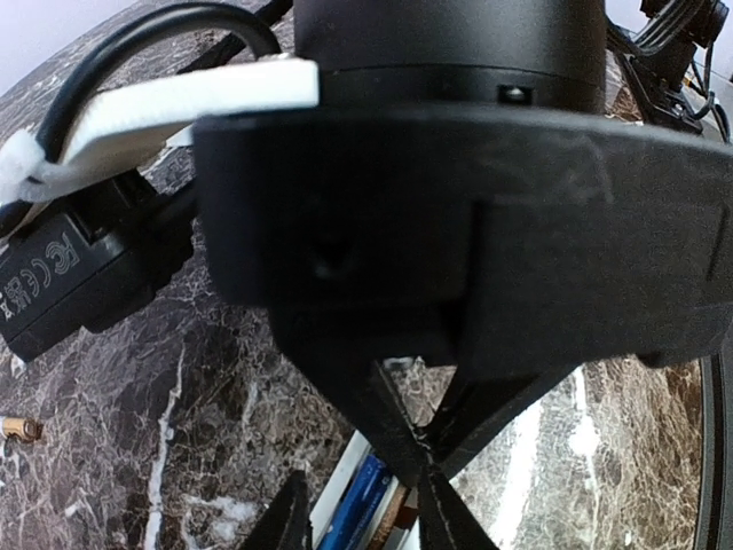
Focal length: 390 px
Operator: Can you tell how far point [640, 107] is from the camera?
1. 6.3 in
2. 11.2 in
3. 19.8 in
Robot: 2
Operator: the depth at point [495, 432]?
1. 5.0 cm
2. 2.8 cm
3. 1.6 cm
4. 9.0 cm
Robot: 4
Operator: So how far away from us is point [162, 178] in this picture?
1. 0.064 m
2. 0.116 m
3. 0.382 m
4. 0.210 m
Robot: 4
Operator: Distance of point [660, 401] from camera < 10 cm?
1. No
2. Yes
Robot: 1
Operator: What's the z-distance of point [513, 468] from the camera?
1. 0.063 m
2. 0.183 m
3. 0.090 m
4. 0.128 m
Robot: 4
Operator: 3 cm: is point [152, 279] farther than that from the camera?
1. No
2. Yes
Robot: 2
